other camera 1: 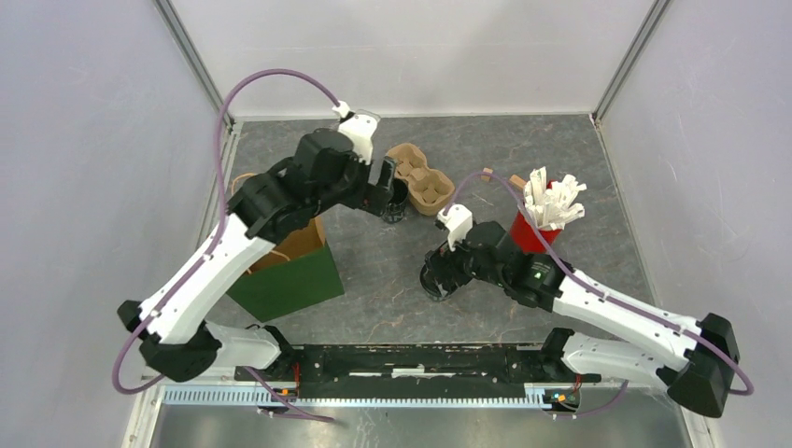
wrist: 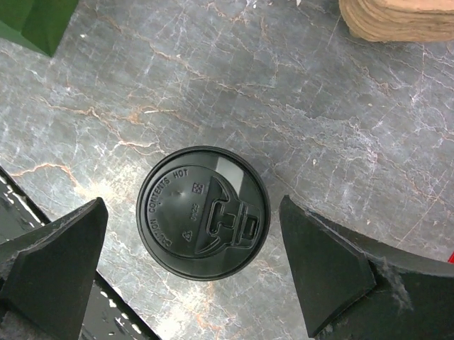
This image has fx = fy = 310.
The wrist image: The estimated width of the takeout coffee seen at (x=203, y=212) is 90 mm.
